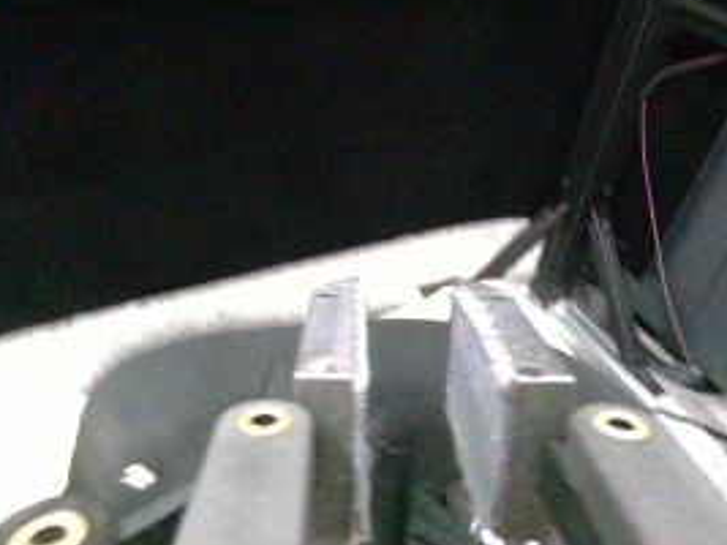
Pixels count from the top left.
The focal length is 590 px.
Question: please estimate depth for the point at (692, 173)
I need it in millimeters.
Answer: Somewhere near 1232 millimeters.

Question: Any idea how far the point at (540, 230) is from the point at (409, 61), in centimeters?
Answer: Approximately 61.6 centimeters.

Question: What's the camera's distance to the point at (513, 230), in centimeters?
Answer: The point at (513, 230) sits about 137.9 centimeters away.

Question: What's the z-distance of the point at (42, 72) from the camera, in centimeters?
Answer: 67.8 centimeters or so.

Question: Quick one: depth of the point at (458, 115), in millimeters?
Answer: About 1078 millimeters from the camera.

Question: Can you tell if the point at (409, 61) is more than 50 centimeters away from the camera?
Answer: yes

